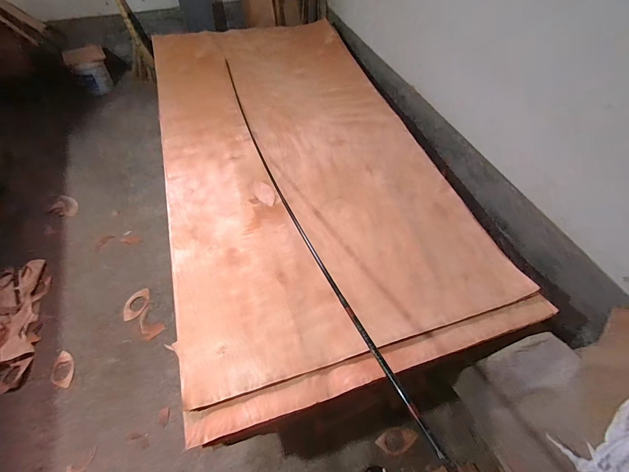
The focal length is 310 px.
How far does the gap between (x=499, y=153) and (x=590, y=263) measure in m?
0.628

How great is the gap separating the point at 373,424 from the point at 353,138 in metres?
1.371

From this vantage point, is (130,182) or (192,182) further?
(130,182)

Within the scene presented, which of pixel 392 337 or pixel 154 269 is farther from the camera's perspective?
pixel 154 269

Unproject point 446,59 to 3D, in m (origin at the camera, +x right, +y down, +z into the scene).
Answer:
(0.782, -1.042, 1.817)

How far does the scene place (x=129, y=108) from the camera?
7.900 feet

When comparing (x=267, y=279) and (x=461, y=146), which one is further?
(x=461, y=146)

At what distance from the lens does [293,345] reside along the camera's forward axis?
1.021m

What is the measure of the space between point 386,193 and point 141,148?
1.739 m

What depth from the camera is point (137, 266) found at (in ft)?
5.403

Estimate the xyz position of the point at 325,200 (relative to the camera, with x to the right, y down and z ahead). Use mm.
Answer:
(50, -165, 1418)

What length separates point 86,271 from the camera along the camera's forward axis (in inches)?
63.47

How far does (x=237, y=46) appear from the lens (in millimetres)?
2277

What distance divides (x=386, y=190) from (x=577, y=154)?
712 millimetres

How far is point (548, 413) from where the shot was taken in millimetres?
930

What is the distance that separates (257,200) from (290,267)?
381mm

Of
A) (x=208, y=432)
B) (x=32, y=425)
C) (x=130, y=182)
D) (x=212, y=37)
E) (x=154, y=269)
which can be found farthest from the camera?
(x=212, y=37)

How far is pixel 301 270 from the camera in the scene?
1208mm

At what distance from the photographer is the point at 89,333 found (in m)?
1.423

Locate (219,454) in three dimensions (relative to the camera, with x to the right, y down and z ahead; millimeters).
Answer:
(-364, 835, 1172)

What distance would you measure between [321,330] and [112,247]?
4.380 ft

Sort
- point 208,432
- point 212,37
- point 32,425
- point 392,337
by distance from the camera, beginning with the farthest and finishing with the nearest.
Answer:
point 212,37 → point 32,425 → point 392,337 → point 208,432

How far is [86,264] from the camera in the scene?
1.633 meters
